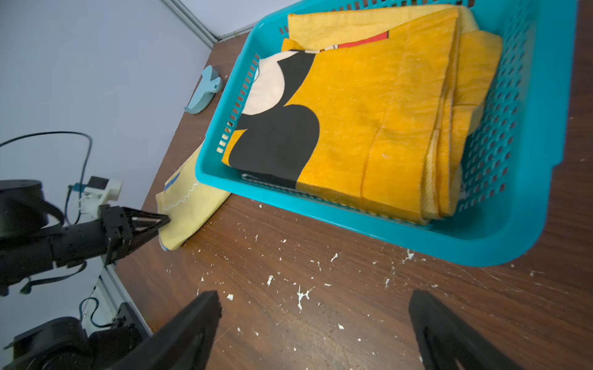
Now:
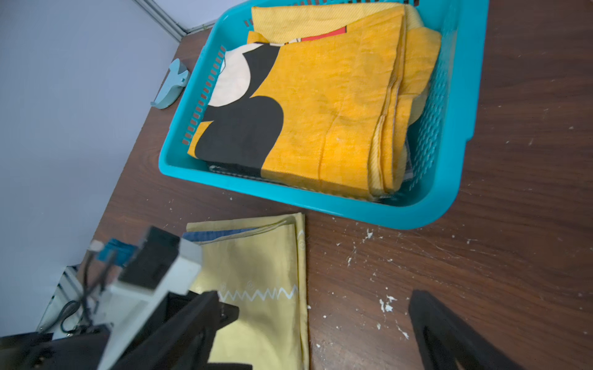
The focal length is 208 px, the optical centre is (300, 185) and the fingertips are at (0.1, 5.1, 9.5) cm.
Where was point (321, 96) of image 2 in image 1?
[361, 106]
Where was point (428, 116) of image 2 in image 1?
[486, 130]
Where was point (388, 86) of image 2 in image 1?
[440, 96]
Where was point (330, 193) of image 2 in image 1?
[373, 213]
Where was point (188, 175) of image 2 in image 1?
[222, 184]
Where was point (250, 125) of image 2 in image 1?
[284, 135]
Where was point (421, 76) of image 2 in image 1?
[478, 84]
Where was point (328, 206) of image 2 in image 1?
[372, 229]
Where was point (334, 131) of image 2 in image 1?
[378, 145]
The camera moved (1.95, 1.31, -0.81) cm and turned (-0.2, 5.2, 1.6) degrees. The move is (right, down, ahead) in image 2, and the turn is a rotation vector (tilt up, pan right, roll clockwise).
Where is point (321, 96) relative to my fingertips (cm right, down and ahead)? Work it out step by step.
Match in image 1: (361, 106)
Lens distortion: small
Corrected for the turn = (361, 106) rotated by (0.2, -5.2, -1.6) degrees = (339, 105)
Disparity in x = 339 - 321 = 18 px
Pixels from centre = 339 - 300 = 39 px
Depth = (focal length · move right - pixels from centre · move ahead) / disparity = (208 · 1.95 - 39 · (-0.81)) / 18 = (405.6 - (-31.59)) / 18 = 437.19 / 18 = 24.3 cm
Right of the camera ≈ 2.5 cm
Down from the camera ≈ -9.7 cm
Offset = (right, down, depth) - fingertips = (2.5, -9.7, 24.3) - (0.1, 5.1, 9.5) = (2.4, -14.8, 14.8) cm
Between the fingers? no
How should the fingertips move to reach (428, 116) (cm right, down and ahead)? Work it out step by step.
Match in image 1: (486, 130)
Lens distortion: small
Corrected for the turn = (486, 130) rotated by (0.2, -5.2, -1.6) degrees = (453, 129)
Disparity in x = 453 - 428 = 25 px
Pixels from centre = 453 - 300 = 153 px
Depth = (focal length · move right - pixels from centre · move ahead) / disparity = (208 · 1.95 - 153 · (-0.81)) / 25 = (405.6 - (-123.93)) / 25 = 529.53 / 25 = 21.2 cm
Right of the camera ≈ 13.1 cm
Down from the camera ≈ -6.6 cm
Offset = (right, down, depth) - fingertips = (13.1, -6.6, 21.2) - (0.1, 5.1, 9.5) = (13.0, -11.7, 11.7) cm
Between the fingers? no
